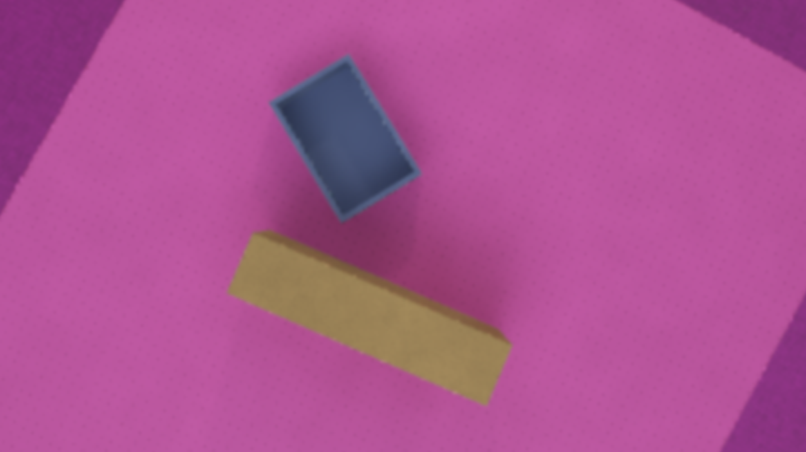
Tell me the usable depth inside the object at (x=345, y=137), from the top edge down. 3.9 centimetres
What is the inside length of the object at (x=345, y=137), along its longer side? 12.7 centimetres
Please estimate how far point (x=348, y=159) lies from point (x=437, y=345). 22.2 centimetres
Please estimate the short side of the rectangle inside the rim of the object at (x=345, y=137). 8.2 centimetres
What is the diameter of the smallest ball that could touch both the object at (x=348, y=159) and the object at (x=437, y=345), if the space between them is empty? 3.6 centimetres
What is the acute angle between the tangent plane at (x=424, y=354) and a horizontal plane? 0°
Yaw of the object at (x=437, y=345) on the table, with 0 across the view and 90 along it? 23°
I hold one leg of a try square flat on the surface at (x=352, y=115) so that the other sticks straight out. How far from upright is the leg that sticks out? 0°
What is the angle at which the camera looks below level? 89°
